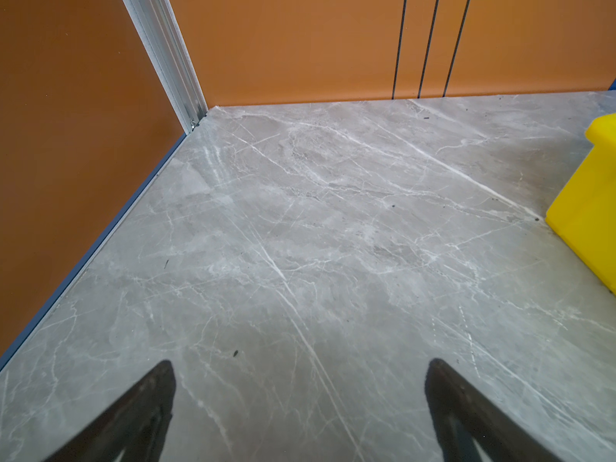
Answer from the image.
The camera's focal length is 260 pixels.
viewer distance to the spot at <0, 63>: 0.221 m
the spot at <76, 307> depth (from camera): 0.210 m
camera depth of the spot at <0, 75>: 0.222 m
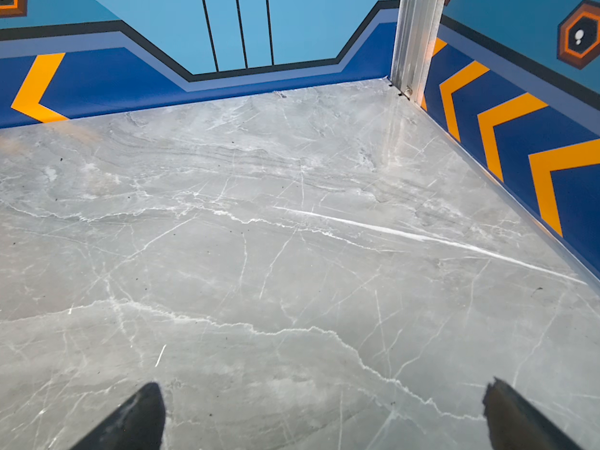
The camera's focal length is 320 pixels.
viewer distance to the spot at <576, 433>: 0.155 m
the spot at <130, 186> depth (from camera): 0.299 m
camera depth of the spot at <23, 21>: 0.350 m
